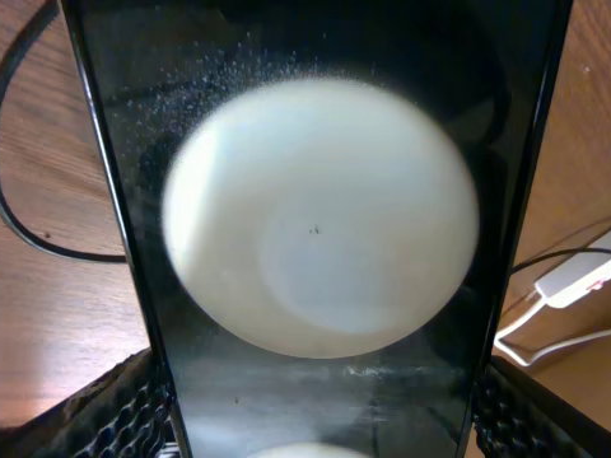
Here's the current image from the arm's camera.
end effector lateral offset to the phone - 22 mm left.
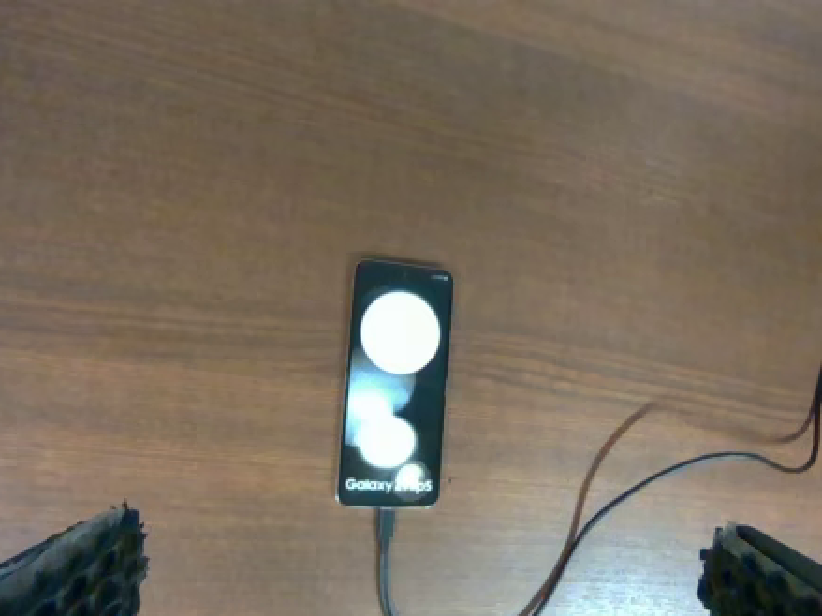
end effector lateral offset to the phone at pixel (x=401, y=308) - 25 mm left.
